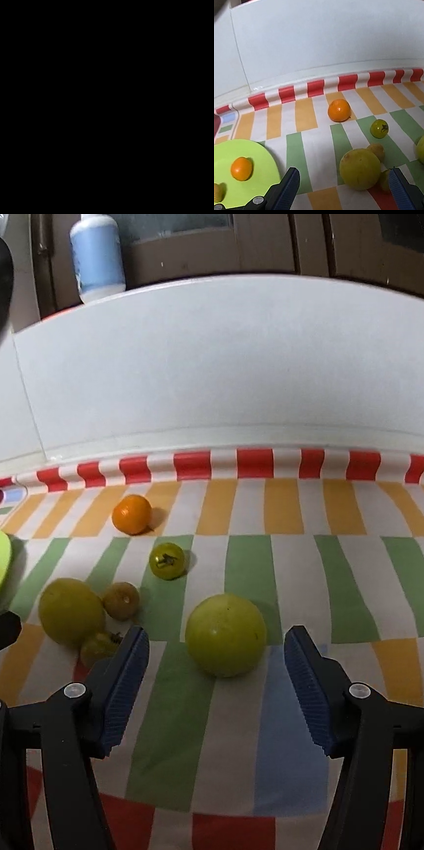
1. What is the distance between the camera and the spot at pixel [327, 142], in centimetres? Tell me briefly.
In this image, the depth of the spot at pixel [327, 142] is roughly 23.2cm.
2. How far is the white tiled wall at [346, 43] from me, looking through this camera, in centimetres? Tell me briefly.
Seen from the camera, the white tiled wall at [346, 43] lies at a depth of 32.5cm.
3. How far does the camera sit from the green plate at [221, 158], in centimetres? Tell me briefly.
From the viewpoint of this photo, the green plate at [221, 158] is 22.3cm away.
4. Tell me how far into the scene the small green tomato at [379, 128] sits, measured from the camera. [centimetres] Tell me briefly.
The camera is separated from the small green tomato at [379, 128] by 21.2cm.
